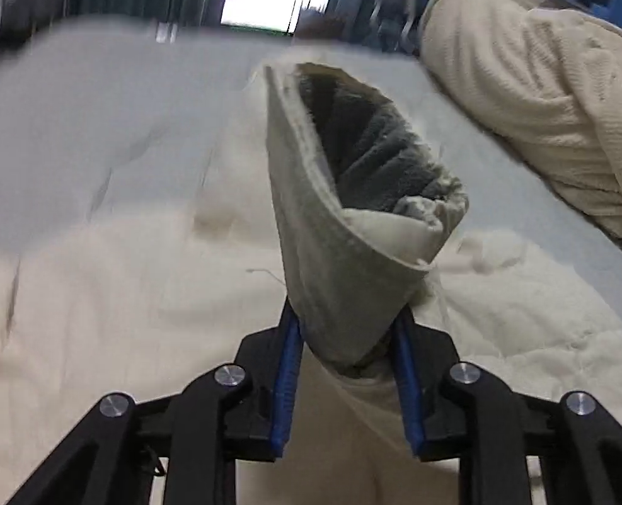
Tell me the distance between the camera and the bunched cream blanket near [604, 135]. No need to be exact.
21 in
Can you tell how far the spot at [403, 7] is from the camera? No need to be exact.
50 in
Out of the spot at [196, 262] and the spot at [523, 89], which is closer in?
the spot at [196, 262]
